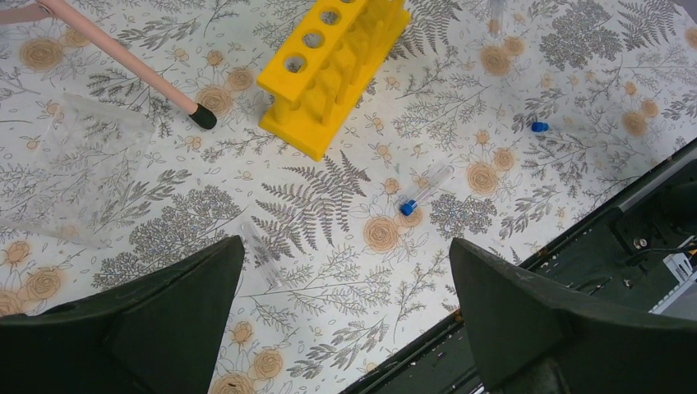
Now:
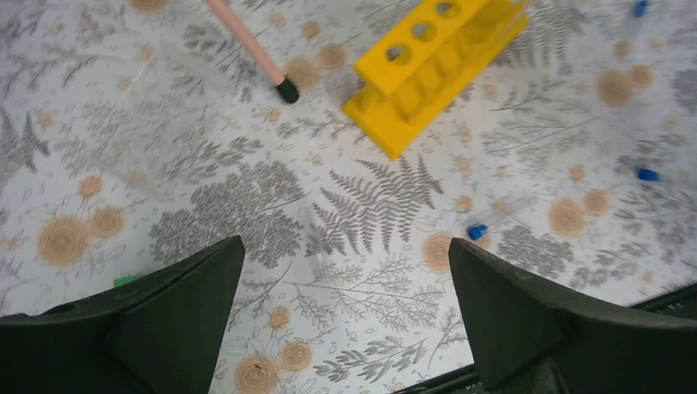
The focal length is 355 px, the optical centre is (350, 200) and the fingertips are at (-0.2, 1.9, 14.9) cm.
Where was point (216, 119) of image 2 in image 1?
[139, 158]
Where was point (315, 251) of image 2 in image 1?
[263, 261]
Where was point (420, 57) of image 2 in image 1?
[315, 62]
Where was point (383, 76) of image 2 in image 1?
[285, 85]
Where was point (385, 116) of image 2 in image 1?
[301, 123]
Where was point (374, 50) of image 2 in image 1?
[272, 64]
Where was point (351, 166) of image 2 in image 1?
[280, 174]
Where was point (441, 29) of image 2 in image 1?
[329, 34]
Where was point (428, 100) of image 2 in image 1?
[335, 100]
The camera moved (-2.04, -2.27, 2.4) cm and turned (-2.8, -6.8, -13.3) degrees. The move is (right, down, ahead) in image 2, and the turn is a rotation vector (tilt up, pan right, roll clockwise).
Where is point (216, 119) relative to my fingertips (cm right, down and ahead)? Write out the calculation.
In image 1: (139, 158)
Lens distortion: small
Corrected for the turn = (139, 158) rotated by (2.8, 6.8, 13.3) degrees = (207, 103)
Disparity in y = 103 - 119 = -16 px
Pixels from centre = 103 - 200 = -97 px
Depth = (focal length * move down - pixels from centre * move ahead) / disparity = (355 * (-2.27) - (-97) * 2.4) / (-16) = (-805.85 - (-232.8)) / (-16) = -573.05 / (-16) = 35.8 cm
Right of the camera: about -13.6 cm
Down from the camera: about -8.3 cm
From the fingertips = (right, down, depth) - fingertips = (-13.6, -8.3, 35.8) - (-0.2, 1.9, 14.9) = (-13.4, -10.2, 20.9) cm
Between the fingers? no
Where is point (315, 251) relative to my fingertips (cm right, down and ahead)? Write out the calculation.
In image 1: (263, 261)
Lens distortion: small
Corrected for the turn = (263, 261) rotated by (2.8, 6.8, 13.3) degrees = (297, 226)
Disparity in y = 226 - 251 = -25 px
Pixels from centre = 226 - 200 = 26 px
Depth = (focal length * move down - pixels from centre * move ahead) / disparity = (355 * (-2.27) - 26 * 2.4) / (-25) = (-805.85 - 62.4) / (-25) = -868.25 / (-25) = 34.7 cm
Right of the camera = (x - centre x) * depth / focal length = (315 - 350) * 34.7 / 355 = -3.4 cm
Down from the camera = (y - centre y) * depth / focal length = (251 - 200) * 34.7 / 355 = 5.0 cm
From the fingertips = (right, down, depth) - fingertips = (-3.4, 5.0, 34.7) - (-0.2, 1.9, 14.9) = (-3.2, 3.1, 19.8) cm
Between the fingers? no
